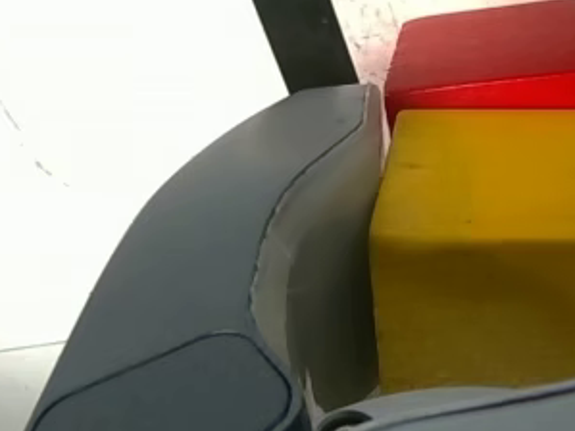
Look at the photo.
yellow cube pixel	(518, 245)
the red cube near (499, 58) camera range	5.4 inches.
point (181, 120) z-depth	7.7 inches.
